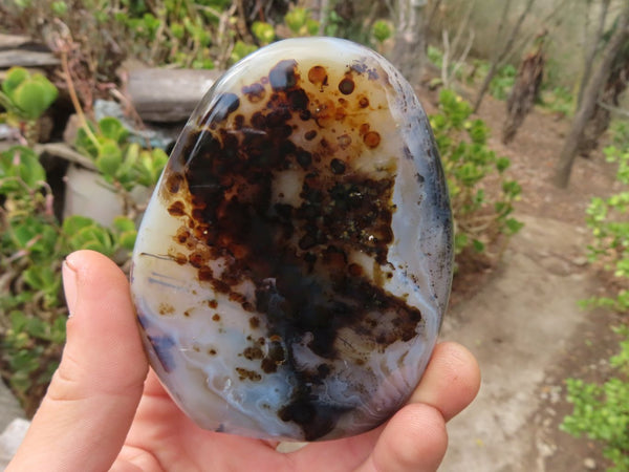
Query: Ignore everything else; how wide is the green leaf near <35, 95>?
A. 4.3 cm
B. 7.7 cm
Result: A. 4.3 cm
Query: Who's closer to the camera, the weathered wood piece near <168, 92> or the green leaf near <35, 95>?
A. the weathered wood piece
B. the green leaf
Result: B. the green leaf
